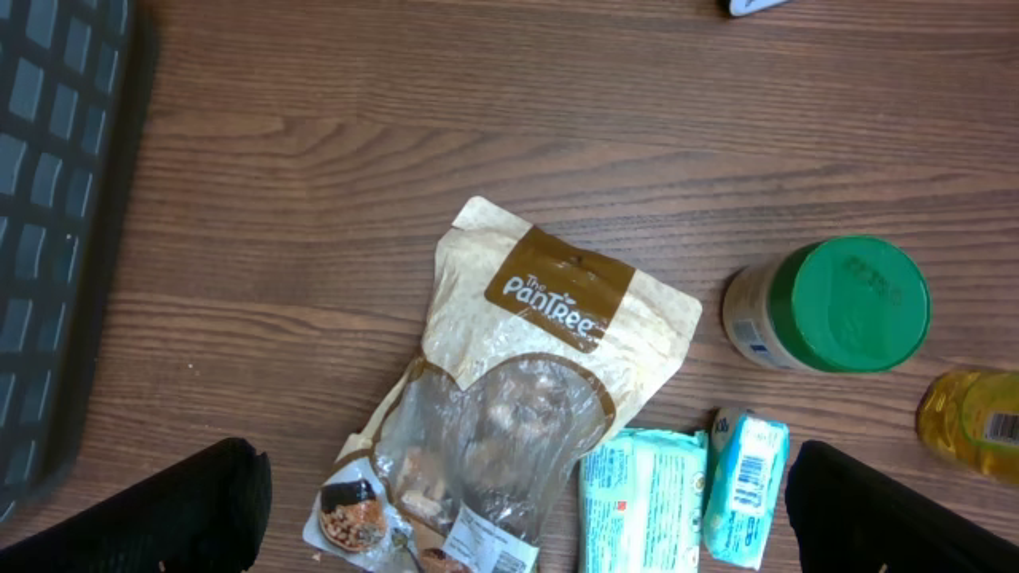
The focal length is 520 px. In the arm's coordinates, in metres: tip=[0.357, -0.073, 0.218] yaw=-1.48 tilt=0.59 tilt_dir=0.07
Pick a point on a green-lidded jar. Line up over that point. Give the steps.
Green-lidded jar: pixel (825, 309)
Spot straight below the gripper: (502, 397)
Offset right in the picture ≈ 0.151 m
Offset up in the picture ≈ 0.046 m
Picture right, in the arm's axes = (cos(yaw), sin(yaw)) = (cos(-1.48), sin(-1.48)) = (0.091, -0.996)
Picture up, in the arm's axes = (-sin(yaw), cos(yaw)) = (0.996, 0.091)
Move = offset right × picture right + offset up × picture up = 0.151 × (0.091, -0.996) + 0.046 × (0.996, 0.091) = (0.060, -0.146) m
Goal = tip + move = (0.357, -0.073) + (0.060, -0.146) = (0.417, -0.219) m
Distance to move = √(0.060² + (-0.146)²) = 0.158 m
Lined up already (within 0.02 m)? 0.158 ≥ 0.02, so no
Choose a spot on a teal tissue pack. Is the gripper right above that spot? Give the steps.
Teal tissue pack: pixel (749, 438)
Spot straight below the gripper: (502, 397)
Offset right in the picture ≈ 0.129 m
Offset up in the picture ≈ -0.019 m
Picture right, in the arm's axes = (cos(yaw), sin(yaw)) = (cos(-1.48), sin(-1.48)) = (0.091, -0.996)
Picture up, in the arm's axes = (-sin(yaw), cos(yaw)) = (0.996, 0.091)
Move = offset right × picture right + offset up × picture up = 0.129 × (0.091, -0.996) + (-0.019) × (0.996, 0.091) = (-0.007, -0.130) m
Goal = tip + move = (0.357, -0.073) + (-0.007, -0.130) = (0.350, -0.203) m
Distance to move = √((-0.007)² + (-0.130)²) = 0.130 m
Lined up (within 0.02 m)? 0.130 ≥ 0.02, so no
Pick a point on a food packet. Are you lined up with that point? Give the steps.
Food packet: pixel (642, 471)
Spot straight below the gripper: (502, 397)
Offset right in the picture ≈ 0.079 m
Offset up in the picture ≈ -0.040 m
Picture right, in the arm's axes = (cos(yaw), sin(yaw)) = (cos(-1.48), sin(-1.48)) = (0.091, -0.996)
Picture up, in the arm's axes = (-sin(yaw), cos(yaw)) = (0.996, 0.091)
Move = offset right × picture right + offset up × picture up = 0.079 × (0.091, -0.996) + (-0.040) × (0.996, 0.091) = (-0.033, -0.082) m
Goal = tip + move = (0.357, -0.073) + (-0.033, -0.082) = (0.324, -0.155) m
Distance to move = √((-0.033)² + (-0.082)²) = 0.088 m
Lined up (within 0.02 m)? 0.088 ≥ 0.02, so no
